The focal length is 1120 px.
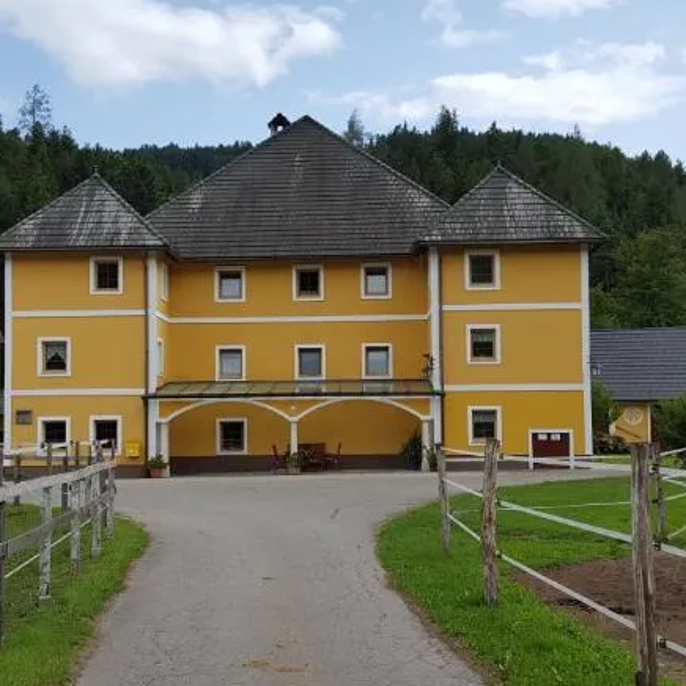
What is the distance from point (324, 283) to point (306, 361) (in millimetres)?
2848

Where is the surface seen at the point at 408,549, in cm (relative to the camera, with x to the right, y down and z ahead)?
(83, 262, 1427)

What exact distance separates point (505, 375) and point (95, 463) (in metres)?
23.9

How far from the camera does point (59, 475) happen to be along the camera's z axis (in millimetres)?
10981

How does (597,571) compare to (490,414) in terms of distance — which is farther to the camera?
(490,414)

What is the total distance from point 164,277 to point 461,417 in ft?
37.9

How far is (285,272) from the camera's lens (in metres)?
40.3

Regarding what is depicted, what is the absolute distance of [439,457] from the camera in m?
13.6

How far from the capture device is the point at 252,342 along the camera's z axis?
40.0m

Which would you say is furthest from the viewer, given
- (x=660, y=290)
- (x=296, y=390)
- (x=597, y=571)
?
(x=660, y=290)

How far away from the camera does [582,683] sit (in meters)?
6.91

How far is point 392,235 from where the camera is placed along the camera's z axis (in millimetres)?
40700

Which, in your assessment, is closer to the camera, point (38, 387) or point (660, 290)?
point (38, 387)

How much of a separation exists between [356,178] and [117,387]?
41.2ft

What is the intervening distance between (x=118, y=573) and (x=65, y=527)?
215 inches

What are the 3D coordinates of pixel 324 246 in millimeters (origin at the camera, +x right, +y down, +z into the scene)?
(-653, -3475, 40257)

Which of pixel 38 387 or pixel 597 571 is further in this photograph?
pixel 38 387

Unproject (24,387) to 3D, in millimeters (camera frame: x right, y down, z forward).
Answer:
(-10747, 1512, 37437)

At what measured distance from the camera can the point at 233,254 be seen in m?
40.0

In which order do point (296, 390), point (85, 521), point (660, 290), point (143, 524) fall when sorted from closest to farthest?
point (85, 521), point (143, 524), point (296, 390), point (660, 290)

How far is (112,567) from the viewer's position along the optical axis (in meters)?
12.8

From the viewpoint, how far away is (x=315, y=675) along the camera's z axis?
744 cm

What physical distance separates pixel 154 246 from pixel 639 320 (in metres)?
50.1
